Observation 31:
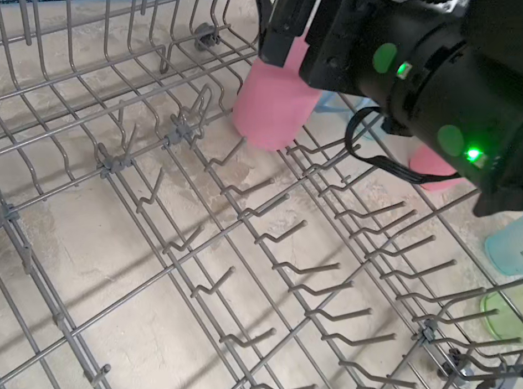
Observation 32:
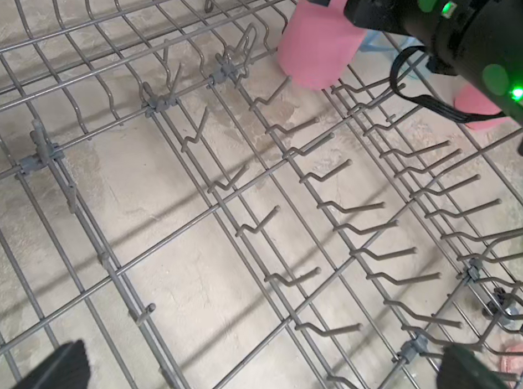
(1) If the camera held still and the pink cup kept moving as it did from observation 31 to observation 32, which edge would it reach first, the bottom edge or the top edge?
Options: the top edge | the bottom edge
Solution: the top edge
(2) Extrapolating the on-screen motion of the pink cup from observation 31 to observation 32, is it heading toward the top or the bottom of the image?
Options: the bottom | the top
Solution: the top
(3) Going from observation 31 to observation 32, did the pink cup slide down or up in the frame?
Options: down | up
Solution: up
